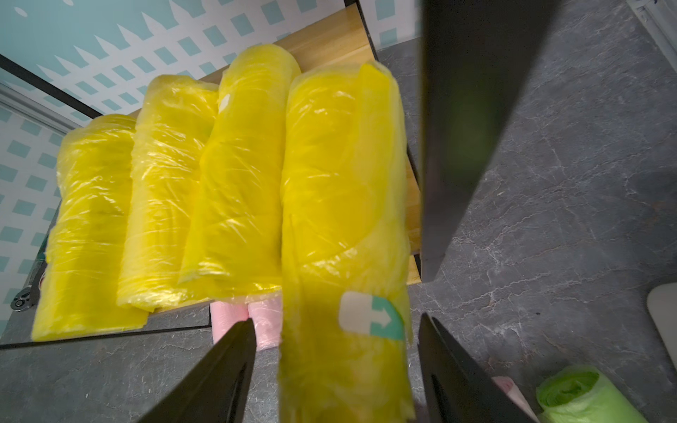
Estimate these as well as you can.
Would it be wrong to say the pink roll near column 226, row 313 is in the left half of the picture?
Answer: no
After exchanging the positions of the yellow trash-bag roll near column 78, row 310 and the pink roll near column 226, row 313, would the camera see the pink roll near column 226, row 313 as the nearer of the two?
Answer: yes
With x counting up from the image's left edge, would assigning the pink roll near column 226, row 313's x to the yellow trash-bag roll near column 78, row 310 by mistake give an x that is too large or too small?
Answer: too large
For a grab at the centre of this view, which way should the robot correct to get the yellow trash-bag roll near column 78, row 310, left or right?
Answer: left
